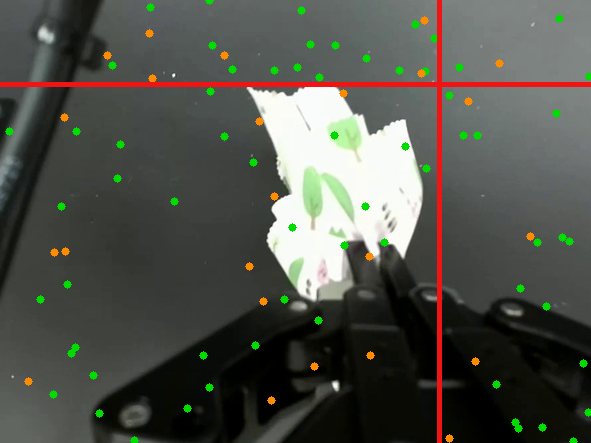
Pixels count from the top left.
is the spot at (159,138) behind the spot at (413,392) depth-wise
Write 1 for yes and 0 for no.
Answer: 1
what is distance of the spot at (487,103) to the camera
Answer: 333 millimeters
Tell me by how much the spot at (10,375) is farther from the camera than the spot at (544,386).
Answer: 320 millimeters
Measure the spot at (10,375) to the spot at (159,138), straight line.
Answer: 247 millimeters
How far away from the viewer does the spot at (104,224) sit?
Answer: 366 millimeters
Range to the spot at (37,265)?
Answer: 378 millimeters
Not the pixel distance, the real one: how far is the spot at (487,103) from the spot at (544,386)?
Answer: 281 millimeters
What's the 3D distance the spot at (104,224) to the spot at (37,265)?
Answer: 67 millimeters
